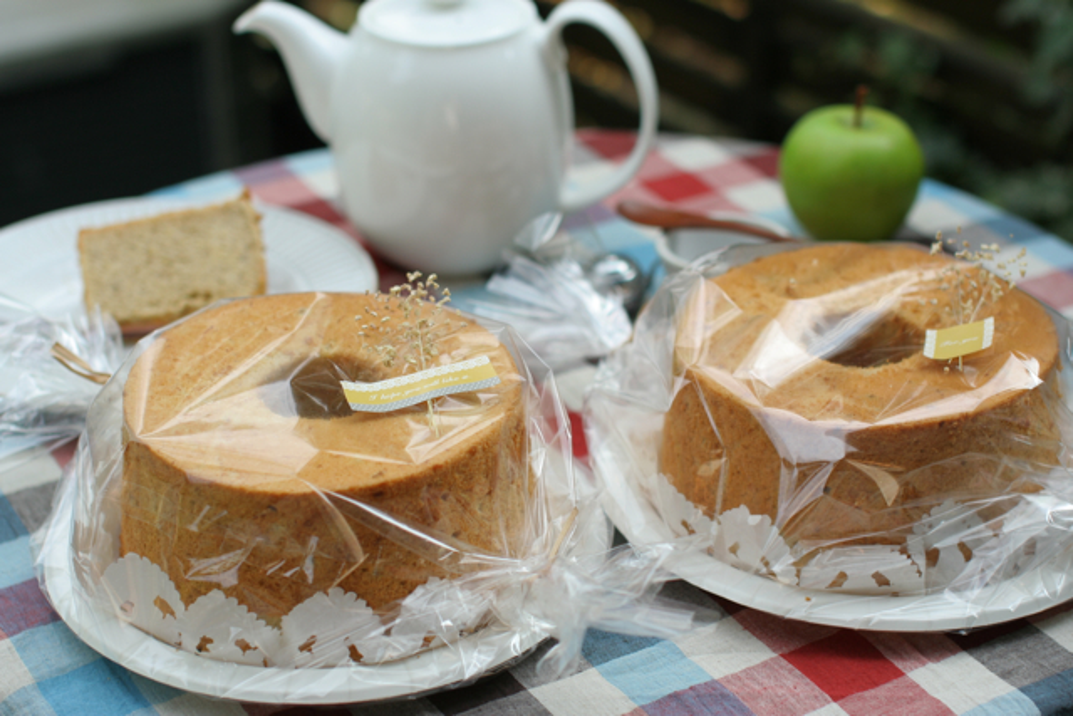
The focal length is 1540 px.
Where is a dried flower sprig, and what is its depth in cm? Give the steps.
Location: (409, 329)
Opposite edges: (411, 272), (433, 431)
Size in the image = √((433 - 411)² + (431 - 272)²) = 161 px
Real size ≈ 7.3 cm
Depth = focal length · real size / size in the image = 1540 · 7.3 / 161 = 69.8 cm
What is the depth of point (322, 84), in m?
0.929
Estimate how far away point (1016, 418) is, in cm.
67.9
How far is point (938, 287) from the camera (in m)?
0.749
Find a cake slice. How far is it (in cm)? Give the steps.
Location: (173, 264)
Opposite edges: (84, 285), (262, 242)
Size in the image = √((262 - 84)² + (285 - 242)²) = 183 px
Real size ≈ 10.7 cm
Depth = focal length · real size / size in the image = 1540 · 10.7 / 183 = 90.0 cm
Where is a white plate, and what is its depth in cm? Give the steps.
Location: (274, 681)
Opposite edges: (52, 606), (525, 656)
Size in the image = √((525 - 52)² + (656 - 606)²) = 476 px
Real size ≈ 19.7 cm
Depth = focal length · real size / size in the image = 1540 · 19.7 / 476 = 63.7 cm
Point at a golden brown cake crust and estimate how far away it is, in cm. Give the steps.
Location: (309, 455)
Opposite edges: (124, 448), (527, 465)
Size in the image = √((527 - 124)² + (465 - 448)²) = 403 px
Real size ≈ 16.9 cm
Depth = focal length · real size / size in the image = 1540 · 16.9 / 403 = 64.6 cm
